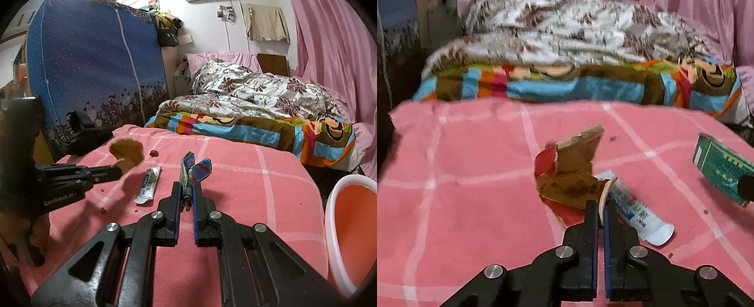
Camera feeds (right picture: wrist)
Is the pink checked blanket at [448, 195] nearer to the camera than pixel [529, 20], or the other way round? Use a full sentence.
From the camera's viewpoint, the closer of pixel [529, 20] and the pink checked blanket at [448, 195] is the pink checked blanket at [448, 195].
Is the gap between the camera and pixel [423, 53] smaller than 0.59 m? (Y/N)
N
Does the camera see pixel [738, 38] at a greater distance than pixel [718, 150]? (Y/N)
Y
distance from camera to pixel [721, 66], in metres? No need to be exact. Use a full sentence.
The camera is separated from pixel [721, 66] by 0.71 m.
